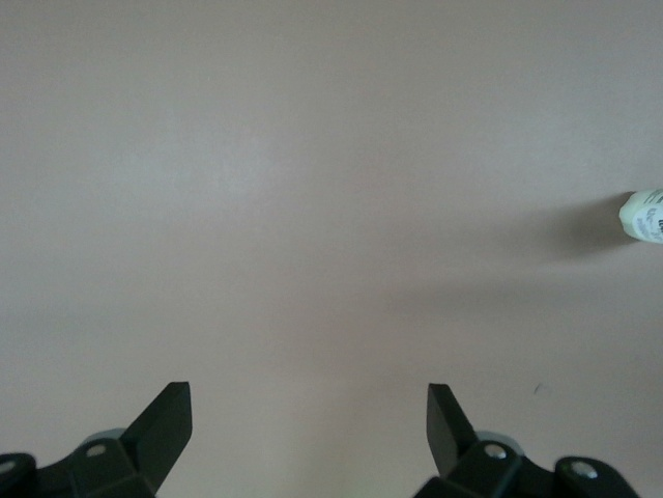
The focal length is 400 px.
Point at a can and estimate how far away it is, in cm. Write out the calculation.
Location: (642, 217)
Endpoints: (640, 191), (640, 241)
Size in pixels = 241 - 191 = 50 px
Real size ~ 6.9 cm
Depth = focal length * real size / size in pixels = 400 * 6.9 / 50 = 55.2 cm
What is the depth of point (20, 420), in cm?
65.2
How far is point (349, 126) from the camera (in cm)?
57.6
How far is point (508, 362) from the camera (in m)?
0.62
